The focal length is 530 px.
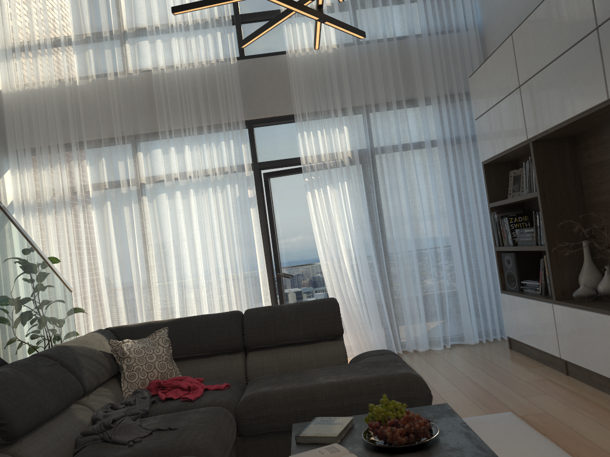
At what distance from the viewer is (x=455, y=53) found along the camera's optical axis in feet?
17.0

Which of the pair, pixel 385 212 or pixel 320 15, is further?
pixel 385 212

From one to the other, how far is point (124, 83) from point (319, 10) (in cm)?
361

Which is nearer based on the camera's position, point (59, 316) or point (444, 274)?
point (59, 316)

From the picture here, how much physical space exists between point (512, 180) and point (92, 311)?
4.06 meters

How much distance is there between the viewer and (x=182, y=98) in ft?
16.9

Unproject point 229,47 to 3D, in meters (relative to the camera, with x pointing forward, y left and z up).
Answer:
(5.16, 0.74, 1.77)

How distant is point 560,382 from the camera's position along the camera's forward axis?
3.56 m

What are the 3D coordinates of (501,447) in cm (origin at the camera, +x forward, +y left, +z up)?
(262, -98, -109)

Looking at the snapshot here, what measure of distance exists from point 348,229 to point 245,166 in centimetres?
117

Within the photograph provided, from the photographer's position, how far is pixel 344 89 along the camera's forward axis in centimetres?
512

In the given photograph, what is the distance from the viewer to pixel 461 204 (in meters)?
5.11

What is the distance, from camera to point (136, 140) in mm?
5233

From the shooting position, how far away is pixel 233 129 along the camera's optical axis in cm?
510

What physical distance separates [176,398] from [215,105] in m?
3.23

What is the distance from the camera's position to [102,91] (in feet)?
16.8

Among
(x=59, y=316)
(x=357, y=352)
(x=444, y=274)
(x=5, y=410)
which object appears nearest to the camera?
(x=5, y=410)

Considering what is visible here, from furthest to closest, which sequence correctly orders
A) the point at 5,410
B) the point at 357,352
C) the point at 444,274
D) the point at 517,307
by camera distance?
the point at 444,274, the point at 357,352, the point at 517,307, the point at 5,410

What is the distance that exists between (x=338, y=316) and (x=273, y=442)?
101 centimetres

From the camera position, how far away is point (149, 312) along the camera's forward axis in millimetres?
5049

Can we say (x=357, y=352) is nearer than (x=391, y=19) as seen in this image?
Yes

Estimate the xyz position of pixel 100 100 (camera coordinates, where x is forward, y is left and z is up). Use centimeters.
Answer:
(509, 197, 123)

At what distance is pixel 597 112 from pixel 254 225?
10.0 ft
